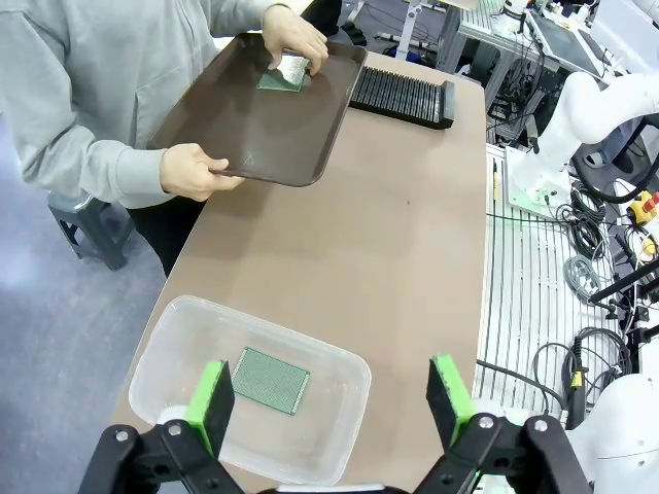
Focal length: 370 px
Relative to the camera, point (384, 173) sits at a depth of 82cm.
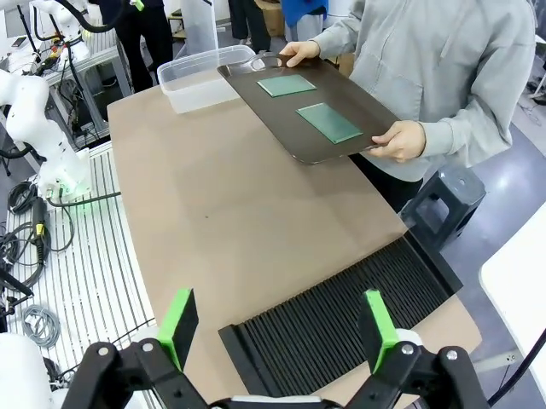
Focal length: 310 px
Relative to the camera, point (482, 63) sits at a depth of 47cm.
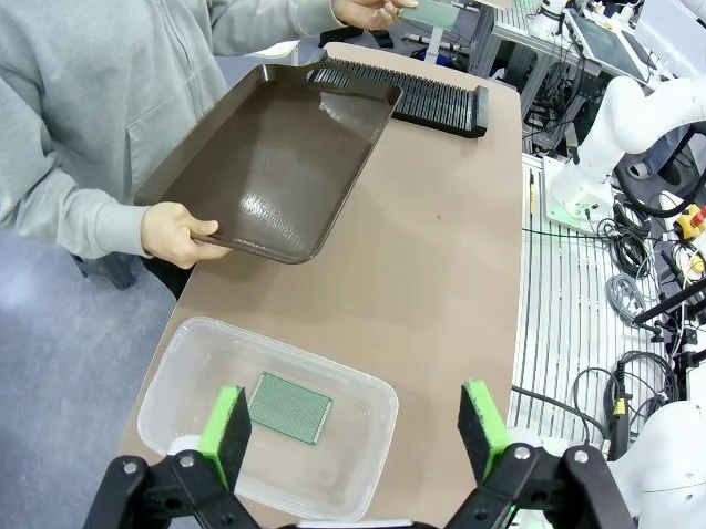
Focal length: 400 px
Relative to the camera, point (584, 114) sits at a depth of 221cm.
